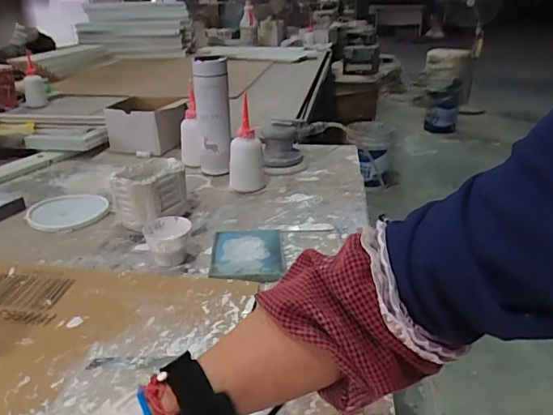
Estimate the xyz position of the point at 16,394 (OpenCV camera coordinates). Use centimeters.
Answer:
(-23.5, 16.9, 41.8)

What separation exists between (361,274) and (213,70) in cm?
60.3

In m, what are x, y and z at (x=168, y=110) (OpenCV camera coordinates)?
(-0.230, -0.206, 0.990)

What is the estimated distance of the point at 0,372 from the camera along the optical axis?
44.3 centimetres

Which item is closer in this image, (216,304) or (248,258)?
(216,304)

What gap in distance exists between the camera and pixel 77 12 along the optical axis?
252.5 centimetres

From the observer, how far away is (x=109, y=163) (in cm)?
101.3

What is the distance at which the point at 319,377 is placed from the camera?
11.92 inches

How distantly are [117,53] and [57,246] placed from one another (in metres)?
2.316

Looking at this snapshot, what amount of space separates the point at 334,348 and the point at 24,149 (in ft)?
3.091

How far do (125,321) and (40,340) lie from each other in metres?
0.086

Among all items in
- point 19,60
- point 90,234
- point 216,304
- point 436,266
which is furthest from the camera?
point 19,60

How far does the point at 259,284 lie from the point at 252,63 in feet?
6.672

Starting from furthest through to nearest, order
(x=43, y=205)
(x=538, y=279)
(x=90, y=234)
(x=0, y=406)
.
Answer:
(x=43, y=205), (x=90, y=234), (x=0, y=406), (x=538, y=279)

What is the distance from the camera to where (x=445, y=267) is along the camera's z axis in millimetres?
261

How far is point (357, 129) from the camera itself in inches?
109.75

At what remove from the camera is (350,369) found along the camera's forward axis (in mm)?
288

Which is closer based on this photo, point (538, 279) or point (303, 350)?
point (538, 279)

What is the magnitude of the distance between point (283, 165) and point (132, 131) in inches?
13.72

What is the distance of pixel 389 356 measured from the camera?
291 mm

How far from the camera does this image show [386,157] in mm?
2850

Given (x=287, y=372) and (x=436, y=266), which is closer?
(x=436, y=266)

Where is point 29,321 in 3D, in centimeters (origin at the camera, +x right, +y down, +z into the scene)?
(-27.4, 12.6, 51.2)
